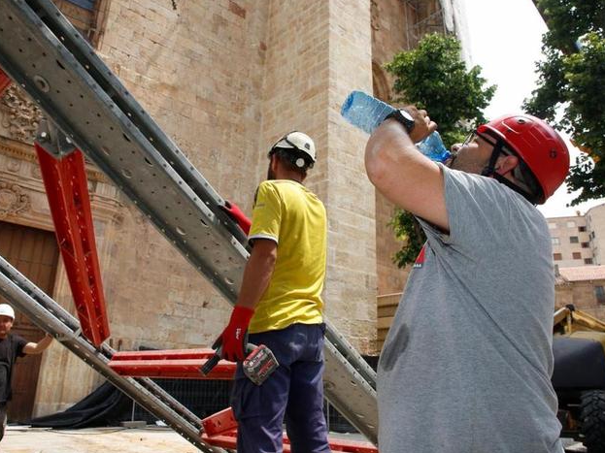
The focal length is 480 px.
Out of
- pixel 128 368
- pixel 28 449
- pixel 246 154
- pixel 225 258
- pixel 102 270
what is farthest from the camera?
pixel 246 154

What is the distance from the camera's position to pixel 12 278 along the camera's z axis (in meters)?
3.46

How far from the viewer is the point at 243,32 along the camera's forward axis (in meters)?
12.8

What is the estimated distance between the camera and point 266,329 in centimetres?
201

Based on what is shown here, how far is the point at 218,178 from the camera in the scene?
1129cm

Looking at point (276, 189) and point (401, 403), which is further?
point (276, 189)

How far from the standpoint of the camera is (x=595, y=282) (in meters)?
43.6

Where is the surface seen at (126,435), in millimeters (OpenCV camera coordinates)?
(-2546, 3021, 7004)

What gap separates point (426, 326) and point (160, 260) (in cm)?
929

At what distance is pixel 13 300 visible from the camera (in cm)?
333

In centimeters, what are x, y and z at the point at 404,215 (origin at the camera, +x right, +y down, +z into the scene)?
(244, -26, 1156)

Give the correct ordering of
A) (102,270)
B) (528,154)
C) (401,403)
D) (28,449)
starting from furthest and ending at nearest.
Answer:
(102,270), (28,449), (528,154), (401,403)

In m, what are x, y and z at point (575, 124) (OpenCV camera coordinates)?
(6.49, -2.43, 11.47)

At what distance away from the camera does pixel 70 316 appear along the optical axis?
11.5 feet

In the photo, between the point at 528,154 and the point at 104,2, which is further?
the point at 104,2

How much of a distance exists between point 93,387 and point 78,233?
688cm

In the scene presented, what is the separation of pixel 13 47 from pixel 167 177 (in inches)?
25.6

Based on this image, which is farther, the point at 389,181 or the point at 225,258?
the point at 225,258

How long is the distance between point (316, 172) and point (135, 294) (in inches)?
179

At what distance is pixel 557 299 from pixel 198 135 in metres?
40.4

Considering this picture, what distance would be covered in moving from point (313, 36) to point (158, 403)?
10281mm

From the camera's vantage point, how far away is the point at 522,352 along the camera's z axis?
1164mm

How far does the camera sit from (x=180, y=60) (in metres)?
11.3
